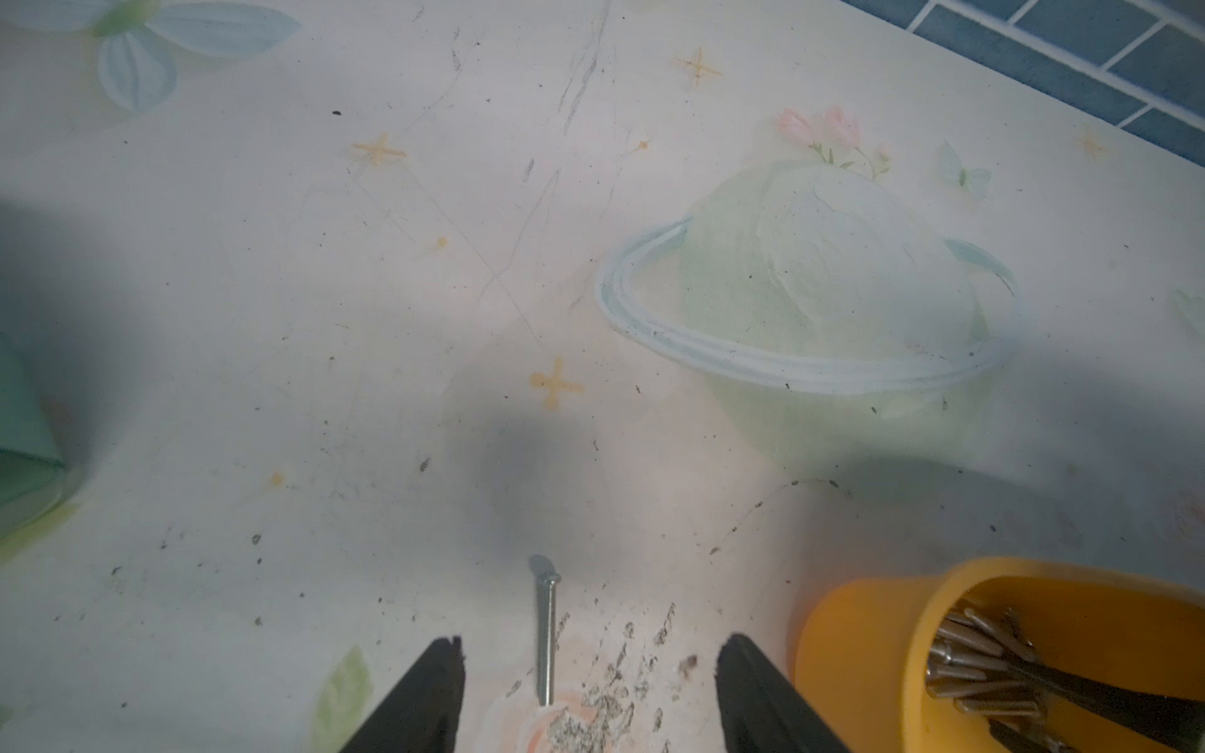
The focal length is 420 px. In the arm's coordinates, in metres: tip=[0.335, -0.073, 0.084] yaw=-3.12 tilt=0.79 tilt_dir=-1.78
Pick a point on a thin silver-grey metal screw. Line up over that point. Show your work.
Thin silver-grey metal screw: at (550, 578)
Where the gripper would land: (546, 600)
Gap right in the image ≈ 0.001 m
Gap up in the image ≈ 0.008 m
Image right, in the arm's axes = (cos(yaw), sin(yaw)) = (cos(-3.12), sin(-3.12)) = (-1.000, -0.022)
Image up, in the arm's axes = (-sin(yaw), cos(yaw)) = (0.022, -1.000)
Move = gap right × image right + gap up × image up = 0.001 × (-1.000, -0.022) + 0.008 × (0.022, -1.000) = (-0.001, -0.008) m
Goal = tip + move = (0.335, -0.073) + (-0.001, -0.008) = (0.334, -0.081) m
Distance to move = √((-0.001)² + (-0.008)²) = 0.008 m
Lined up before moving (within 0.02 m)? 0.008 < 0.02, so yes
